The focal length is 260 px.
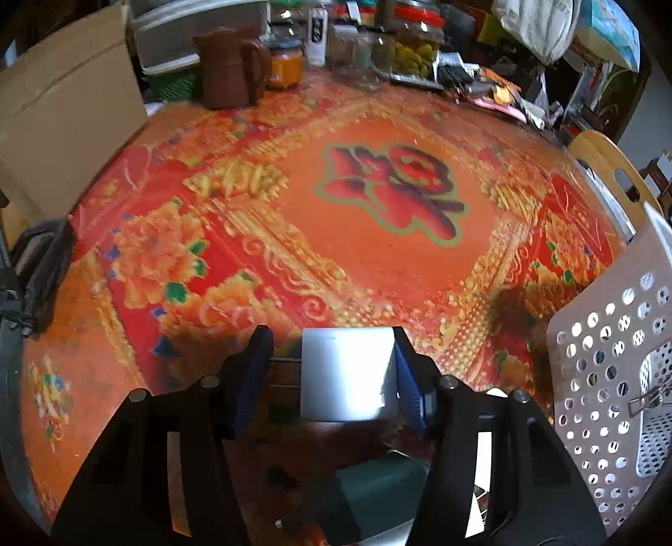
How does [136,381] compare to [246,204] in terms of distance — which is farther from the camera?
[246,204]

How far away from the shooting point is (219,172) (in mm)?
208

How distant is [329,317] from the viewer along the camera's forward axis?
0.492 feet

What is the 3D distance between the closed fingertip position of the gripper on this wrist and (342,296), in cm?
3.3

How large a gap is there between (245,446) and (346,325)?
92mm

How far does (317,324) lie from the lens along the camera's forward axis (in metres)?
0.15

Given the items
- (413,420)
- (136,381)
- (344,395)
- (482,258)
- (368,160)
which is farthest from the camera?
(368,160)

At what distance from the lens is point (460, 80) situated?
308 millimetres

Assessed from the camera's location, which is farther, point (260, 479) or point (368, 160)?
point (368, 160)

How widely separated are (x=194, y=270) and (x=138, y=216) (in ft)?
0.30

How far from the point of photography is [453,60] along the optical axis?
0.32 metres

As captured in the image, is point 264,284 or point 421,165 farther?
point 421,165

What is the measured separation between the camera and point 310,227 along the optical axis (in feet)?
0.60

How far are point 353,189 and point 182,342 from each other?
0.17 meters

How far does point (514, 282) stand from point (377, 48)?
34.8 centimetres

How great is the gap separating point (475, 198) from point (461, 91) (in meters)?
0.26

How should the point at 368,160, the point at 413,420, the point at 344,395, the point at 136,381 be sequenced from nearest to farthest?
the point at 413,420 < the point at 344,395 < the point at 136,381 < the point at 368,160

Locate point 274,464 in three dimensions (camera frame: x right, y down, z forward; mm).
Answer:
(-29, 106, 105)

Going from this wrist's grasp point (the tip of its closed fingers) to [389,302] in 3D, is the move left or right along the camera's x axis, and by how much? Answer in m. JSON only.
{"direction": "right", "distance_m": 0.038}

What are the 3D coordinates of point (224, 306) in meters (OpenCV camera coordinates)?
(-0.065, 0.025, 0.149)

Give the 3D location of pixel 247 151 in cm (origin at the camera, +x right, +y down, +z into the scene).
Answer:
(-7.9, -11.1, 22.5)

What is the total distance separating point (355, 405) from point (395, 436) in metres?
0.05

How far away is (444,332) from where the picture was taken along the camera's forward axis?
0.15 metres

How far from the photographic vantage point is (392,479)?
7.0 cm

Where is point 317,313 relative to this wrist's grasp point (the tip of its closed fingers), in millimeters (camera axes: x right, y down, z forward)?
(-7, -6, 21)

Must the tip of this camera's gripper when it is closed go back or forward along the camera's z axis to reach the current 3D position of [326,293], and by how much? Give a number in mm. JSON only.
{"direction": "forward", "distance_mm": 27}

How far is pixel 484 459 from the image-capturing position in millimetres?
77
